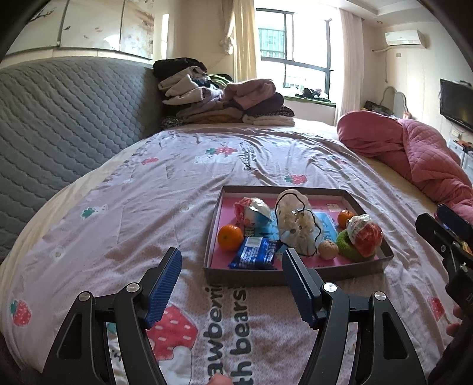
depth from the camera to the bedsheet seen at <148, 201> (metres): 0.380
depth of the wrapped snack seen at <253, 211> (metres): 0.293
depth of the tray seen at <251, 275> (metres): 0.212
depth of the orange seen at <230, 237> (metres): 0.258
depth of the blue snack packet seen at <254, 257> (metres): 0.232
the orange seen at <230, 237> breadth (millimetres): 37
